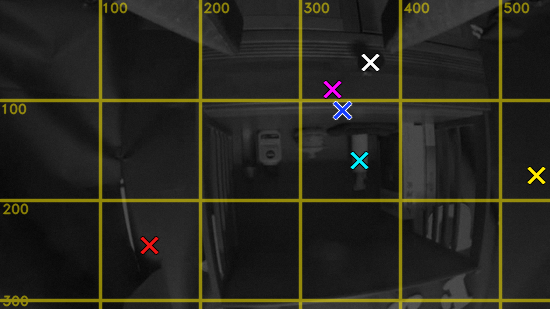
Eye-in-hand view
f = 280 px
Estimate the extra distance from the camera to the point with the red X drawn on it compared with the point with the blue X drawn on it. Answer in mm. 501 mm
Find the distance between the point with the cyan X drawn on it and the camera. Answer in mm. 736 mm
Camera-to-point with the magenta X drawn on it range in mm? 424 mm
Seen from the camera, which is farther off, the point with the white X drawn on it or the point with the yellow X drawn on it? the point with the yellow X drawn on it
